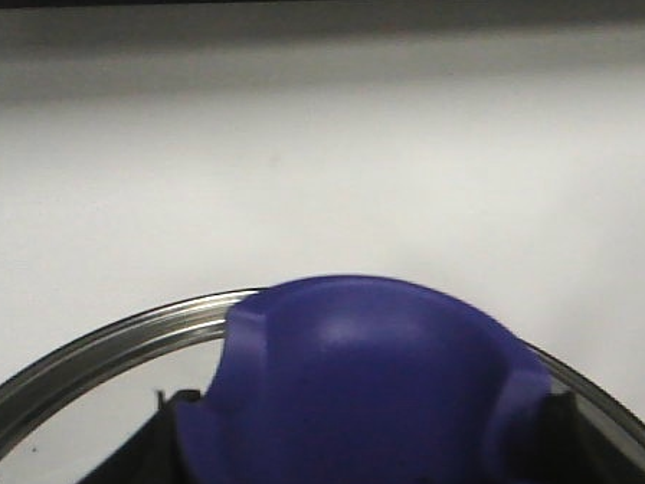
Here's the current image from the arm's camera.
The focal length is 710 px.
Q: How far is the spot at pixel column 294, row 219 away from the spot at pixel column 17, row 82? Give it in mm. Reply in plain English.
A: The straight-line distance between the spot at pixel column 294, row 219 and the spot at pixel column 17, row 82 is 119 millimetres.
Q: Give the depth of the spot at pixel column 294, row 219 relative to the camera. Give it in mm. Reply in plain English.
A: The spot at pixel column 294, row 219 appears at a camera distance of 318 millimetres.
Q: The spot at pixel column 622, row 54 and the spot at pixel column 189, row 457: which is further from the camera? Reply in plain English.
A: As for the spot at pixel column 622, row 54 and the spot at pixel column 189, row 457, the farther away is the spot at pixel column 622, row 54.
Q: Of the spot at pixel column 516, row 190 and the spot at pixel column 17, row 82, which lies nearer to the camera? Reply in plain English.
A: Measured from the camera, the closer of the spot at pixel column 516, row 190 and the spot at pixel column 17, row 82 is the spot at pixel column 17, row 82.
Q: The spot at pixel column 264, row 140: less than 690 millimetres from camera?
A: yes
